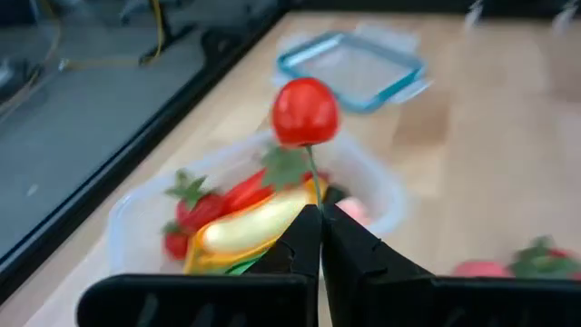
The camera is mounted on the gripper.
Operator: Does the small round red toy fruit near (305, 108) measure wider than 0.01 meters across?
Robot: yes
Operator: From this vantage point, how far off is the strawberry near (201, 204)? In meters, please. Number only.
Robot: 0.198
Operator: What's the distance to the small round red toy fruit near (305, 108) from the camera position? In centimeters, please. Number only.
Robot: 9.5
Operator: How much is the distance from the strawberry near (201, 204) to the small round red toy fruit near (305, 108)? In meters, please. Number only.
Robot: 0.130
